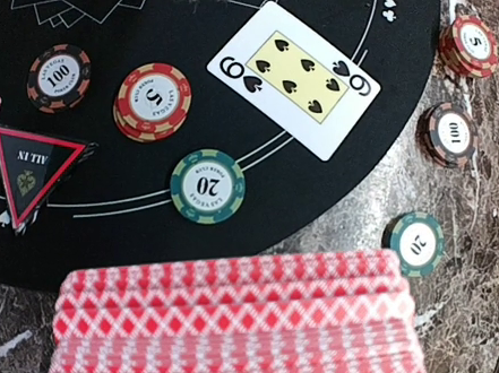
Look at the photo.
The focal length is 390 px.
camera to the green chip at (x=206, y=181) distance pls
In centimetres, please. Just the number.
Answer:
20.5
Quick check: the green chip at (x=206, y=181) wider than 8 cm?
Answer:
no
